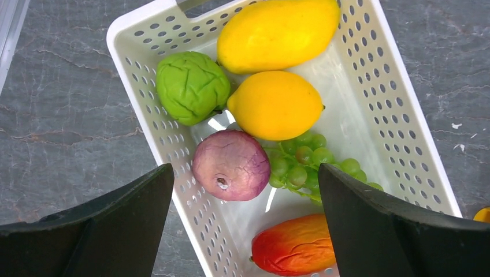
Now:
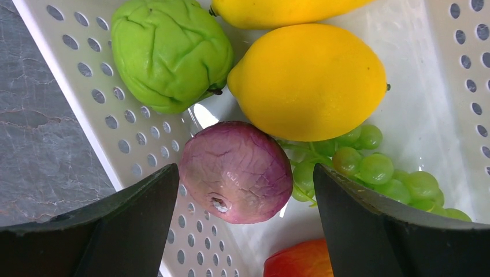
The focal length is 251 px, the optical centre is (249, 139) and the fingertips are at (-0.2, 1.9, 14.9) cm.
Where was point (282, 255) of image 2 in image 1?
[265, 231]
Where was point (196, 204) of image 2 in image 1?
[202, 190]
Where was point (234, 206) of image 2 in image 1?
[233, 182]
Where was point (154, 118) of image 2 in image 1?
[174, 129]
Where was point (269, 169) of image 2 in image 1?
[255, 155]
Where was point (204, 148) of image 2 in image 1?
[213, 143]
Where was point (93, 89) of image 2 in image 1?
[146, 105]
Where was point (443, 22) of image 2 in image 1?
[352, 72]
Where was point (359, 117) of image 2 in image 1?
[307, 123]
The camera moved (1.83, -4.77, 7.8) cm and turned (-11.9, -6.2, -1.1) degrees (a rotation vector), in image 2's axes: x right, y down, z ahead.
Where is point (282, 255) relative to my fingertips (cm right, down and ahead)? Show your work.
In image 1: (265, 231)
Lens distortion: small
Without the rotation = (265, 231) rotated by (11.9, 6.2, 1.1) degrees = (290, 177)
Disparity in y = 177 - 255 = -78 px
Pixels from centre = 177 - 139 = 38 px
Depth = (focal length * move down - pixels from centre * move ahead) / disparity = (251 * (-4.77) - 38 * 7.8) / (-78) = (-1197.27 - 296.4) / (-78) = -1493.67 / (-78) = 19.1 cm
Right of the camera = (x - centre x) * depth / focal length = (282 - 249) * 19.1 / 251 = 2.5 cm
Down from the camera = (y - centre y) * depth / focal length = (255 - 139) * 19.1 / 251 = 8.8 cm
From the fingertips = (right, down, depth) - fingertips = (2.5, 8.8, 19.1) - (-0.2, 1.9, 14.9) = (2.7, 6.9, 4.2) cm
If I closed now, would that point be between the fingertips? no
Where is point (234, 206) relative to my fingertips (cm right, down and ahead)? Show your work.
In image 1: (233, 182)
Lens distortion: small
Without the rotation = (233, 182) rotated by (11.9, 6.2, 1.1) degrees = (260, 129)
Disparity in y = 129 - 206 = -77 px
Pixels from centre = 129 - 139 = -10 px
Depth = (focal length * move down - pixels from centre * move ahead) / disparity = (251 * (-4.77) - (-10) * 7.8) / (-77) = (-1197.27 - (-78)) / (-77) = -1119.27 / (-77) = 14.5 cm
Right of the camera = (x - centre x) * depth / focal length = (234 - 249) * 14.5 / 251 = -0.9 cm
Down from the camera = (y - centre y) * depth / focal length = (206 - 139) * 14.5 / 251 = 3.9 cm
From the fingertips = (right, down, depth) - fingertips = (-0.9, 3.9, 14.5) - (-0.2, 1.9, 14.9) = (-0.7, 2.0, -0.4) cm
If I closed now, would that point be between the fingertips? yes
